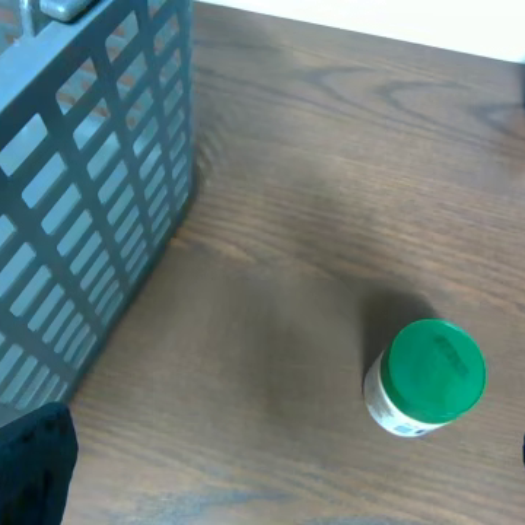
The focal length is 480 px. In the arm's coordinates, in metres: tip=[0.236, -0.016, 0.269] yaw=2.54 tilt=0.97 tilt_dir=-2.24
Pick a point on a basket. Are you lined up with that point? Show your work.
Basket: at (22, 187)
Spot straight below the gripper: (259, 499)
Error right in the picture ≈ -0.104 m
Error up in the picture ≈ 0.102 m
Picture right, in the arm's axes = (cos(yaw), sin(yaw)) = (cos(2.54), sin(2.54)) = (-0.824, 0.566)
Picture up, in the arm's axes = (-sin(yaw), cos(yaw)) = (-0.566, -0.824)
Move = error right × picture right + error up × picture up = -0.104 × (-0.824, 0.566) + 0.102 × (-0.566, -0.824) = (0.028, -0.143) m
Goal = tip + move = (0.236, -0.016) + (0.028, -0.143) = (0.264, -0.159) m
Distance to move = √(0.028² + (-0.143)²) = 0.146 m
Lined up (within 0.02 m)? 0.146 ≥ 0.02, so no
